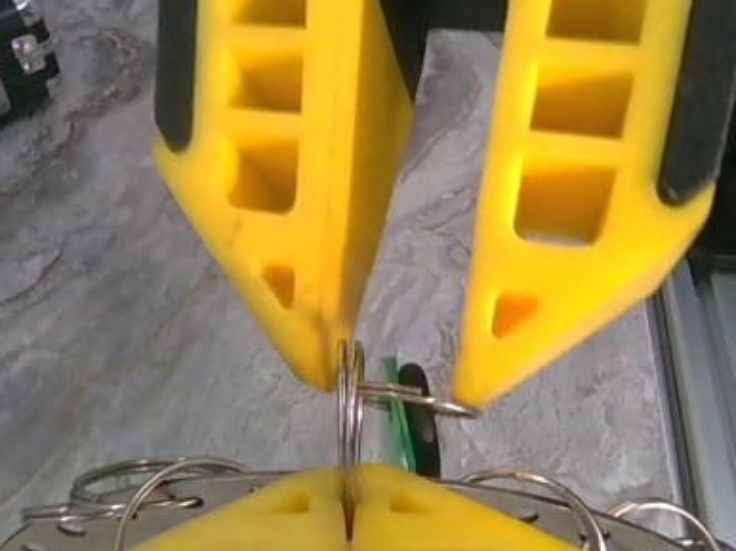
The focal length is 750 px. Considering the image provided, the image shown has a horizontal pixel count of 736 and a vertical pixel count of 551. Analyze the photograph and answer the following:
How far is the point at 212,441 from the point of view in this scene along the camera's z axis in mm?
280

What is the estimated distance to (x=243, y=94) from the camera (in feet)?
0.33

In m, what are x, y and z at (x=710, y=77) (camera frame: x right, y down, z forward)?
(0.037, -0.022, 0.081)

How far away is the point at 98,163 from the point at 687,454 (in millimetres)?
320

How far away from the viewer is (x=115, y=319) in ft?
1.06

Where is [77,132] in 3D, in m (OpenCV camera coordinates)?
(-0.170, -0.084, 0.426)

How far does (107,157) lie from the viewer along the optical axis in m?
0.41

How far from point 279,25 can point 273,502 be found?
6.3 cm

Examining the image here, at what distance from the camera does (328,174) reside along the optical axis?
0.09 meters

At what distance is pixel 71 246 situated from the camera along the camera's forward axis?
0.36 meters

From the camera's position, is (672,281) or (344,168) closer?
(344,168)

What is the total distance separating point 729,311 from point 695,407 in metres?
0.06

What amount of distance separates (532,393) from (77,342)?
0.618 ft

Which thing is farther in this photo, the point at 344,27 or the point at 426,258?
the point at 426,258

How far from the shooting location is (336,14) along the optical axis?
0.09m

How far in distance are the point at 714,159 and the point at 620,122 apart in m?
0.01

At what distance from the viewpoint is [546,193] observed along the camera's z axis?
9.2cm

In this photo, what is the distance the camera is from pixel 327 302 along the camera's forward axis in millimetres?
97

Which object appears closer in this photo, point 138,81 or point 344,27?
point 344,27

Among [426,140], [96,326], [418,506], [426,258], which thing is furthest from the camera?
[426,140]

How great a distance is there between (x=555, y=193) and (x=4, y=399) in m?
0.27

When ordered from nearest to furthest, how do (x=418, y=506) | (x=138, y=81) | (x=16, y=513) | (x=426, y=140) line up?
(x=418, y=506), (x=16, y=513), (x=426, y=140), (x=138, y=81)

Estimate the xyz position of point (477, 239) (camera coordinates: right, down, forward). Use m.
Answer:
(0.013, -0.004, 0.090)
